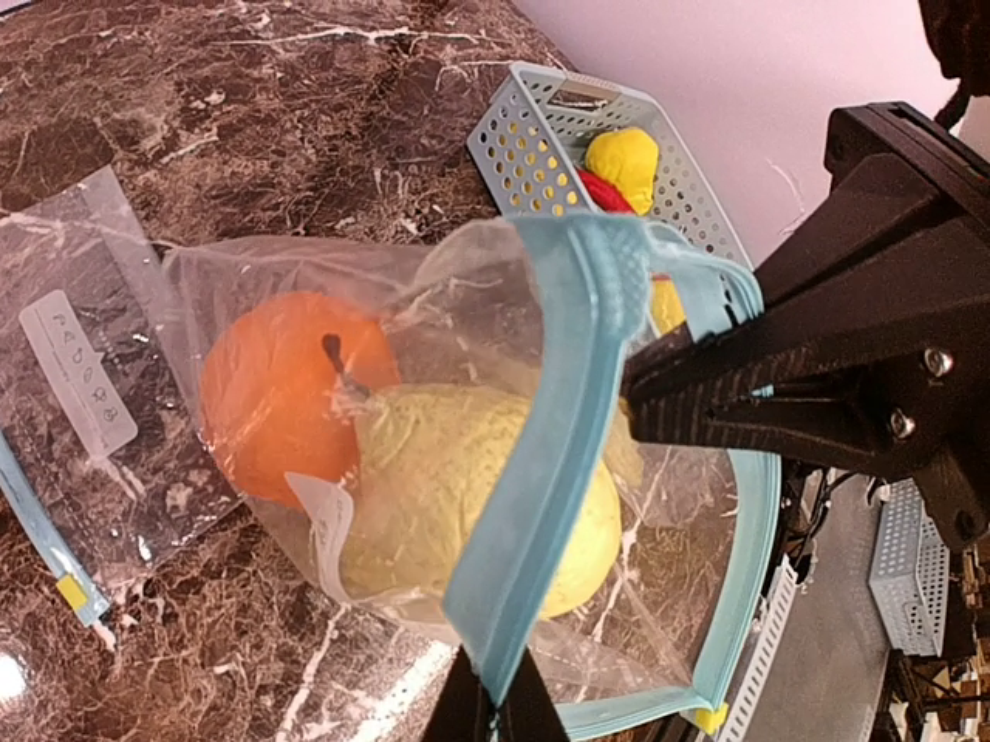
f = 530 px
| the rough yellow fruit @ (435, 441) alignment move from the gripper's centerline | Left: 1.5 cm, then up: 1.5 cm |
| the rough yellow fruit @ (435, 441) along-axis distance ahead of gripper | 5.5 cm |
